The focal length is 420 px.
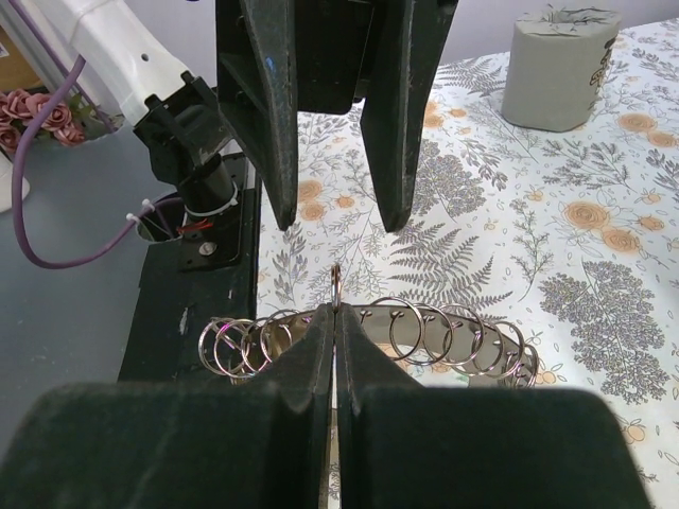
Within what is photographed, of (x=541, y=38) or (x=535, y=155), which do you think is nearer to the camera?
(x=541, y=38)

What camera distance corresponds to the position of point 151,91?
37.5 centimetres

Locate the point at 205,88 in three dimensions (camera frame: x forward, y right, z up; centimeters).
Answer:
(39.8, -12.9, 16.4)

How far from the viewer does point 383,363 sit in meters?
0.090

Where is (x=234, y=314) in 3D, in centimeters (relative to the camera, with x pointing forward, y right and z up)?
(40.0, -10.1, -5.3)

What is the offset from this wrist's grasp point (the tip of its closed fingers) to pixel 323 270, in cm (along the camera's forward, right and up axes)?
(26.8, -1.5, 0.7)

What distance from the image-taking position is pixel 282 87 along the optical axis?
13.0 centimetres

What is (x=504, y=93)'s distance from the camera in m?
0.530

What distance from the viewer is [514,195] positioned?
0.444 m

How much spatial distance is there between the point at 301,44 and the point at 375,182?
0.066 metres

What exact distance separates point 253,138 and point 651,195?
0.429 m

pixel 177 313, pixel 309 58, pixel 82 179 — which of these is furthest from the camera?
pixel 82 179

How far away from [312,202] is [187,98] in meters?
0.171

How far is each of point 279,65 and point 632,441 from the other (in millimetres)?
317

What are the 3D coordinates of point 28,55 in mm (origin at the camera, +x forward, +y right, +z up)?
(620, -468, 306)

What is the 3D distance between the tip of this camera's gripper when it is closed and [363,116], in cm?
9.0

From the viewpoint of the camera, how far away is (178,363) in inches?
14.61

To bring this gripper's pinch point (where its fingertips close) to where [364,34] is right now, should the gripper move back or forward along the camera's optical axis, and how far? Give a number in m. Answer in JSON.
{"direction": "forward", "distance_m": 0.022}

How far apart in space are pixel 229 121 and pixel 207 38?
59.5 cm

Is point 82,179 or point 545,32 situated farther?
point 82,179

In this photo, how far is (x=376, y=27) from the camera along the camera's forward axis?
0.555 ft

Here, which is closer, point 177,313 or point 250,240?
point 177,313

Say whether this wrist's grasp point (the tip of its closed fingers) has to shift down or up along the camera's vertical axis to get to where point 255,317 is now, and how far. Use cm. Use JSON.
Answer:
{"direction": "down", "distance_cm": 3.6}

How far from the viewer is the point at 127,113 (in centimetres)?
39.0

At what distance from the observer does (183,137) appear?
0.390m

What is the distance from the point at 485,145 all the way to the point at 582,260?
19.7 cm

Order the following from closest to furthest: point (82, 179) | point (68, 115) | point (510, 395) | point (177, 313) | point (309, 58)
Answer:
point (510, 395) → point (309, 58) → point (177, 313) → point (82, 179) → point (68, 115)
